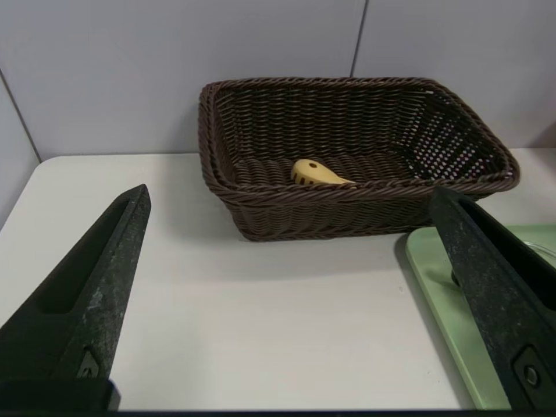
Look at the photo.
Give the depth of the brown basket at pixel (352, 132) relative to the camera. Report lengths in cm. approx. 49.2 cm
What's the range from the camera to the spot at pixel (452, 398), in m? approx. 0.302 m
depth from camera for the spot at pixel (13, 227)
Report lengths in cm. approx. 39.4 cm
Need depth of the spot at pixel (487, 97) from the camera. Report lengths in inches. approx. 19.8 in
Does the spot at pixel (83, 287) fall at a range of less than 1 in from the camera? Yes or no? no
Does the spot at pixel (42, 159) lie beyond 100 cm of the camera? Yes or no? no
